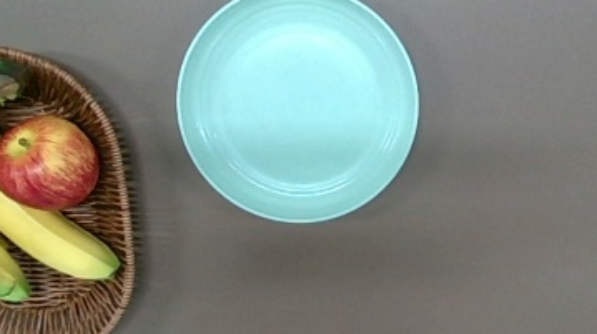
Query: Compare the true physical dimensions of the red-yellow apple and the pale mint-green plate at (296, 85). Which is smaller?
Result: red-yellow apple
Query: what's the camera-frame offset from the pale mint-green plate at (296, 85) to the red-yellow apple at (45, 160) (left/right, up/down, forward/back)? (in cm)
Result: left by 18.4, down by 6.4, back by 5.9
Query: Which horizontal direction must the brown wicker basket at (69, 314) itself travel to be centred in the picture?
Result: right
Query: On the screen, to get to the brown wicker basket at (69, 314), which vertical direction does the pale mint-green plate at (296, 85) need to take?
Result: down
